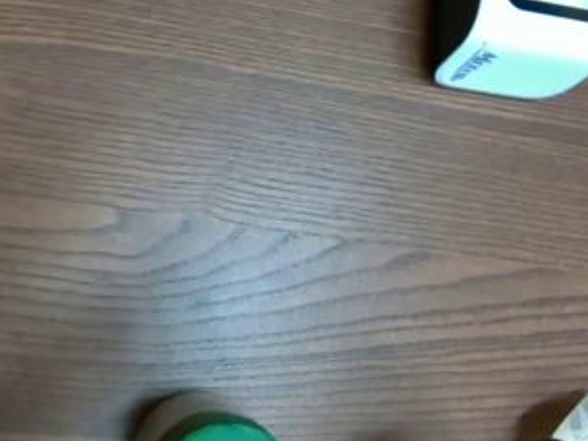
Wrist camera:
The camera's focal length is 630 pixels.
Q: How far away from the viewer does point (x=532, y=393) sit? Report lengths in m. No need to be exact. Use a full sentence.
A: The estimated depth of point (x=532, y=393) from the camera is 0.40 meters.
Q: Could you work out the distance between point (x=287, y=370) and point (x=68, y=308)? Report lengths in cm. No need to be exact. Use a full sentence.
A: A string stretched from point (x=287, y=370) to point (x=68, y=308) would measure 13 centimeters.
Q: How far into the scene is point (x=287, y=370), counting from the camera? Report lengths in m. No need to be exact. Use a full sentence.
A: Point (x=287, y=370) sits 0.35 meters from the camera.
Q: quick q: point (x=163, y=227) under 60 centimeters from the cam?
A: yes
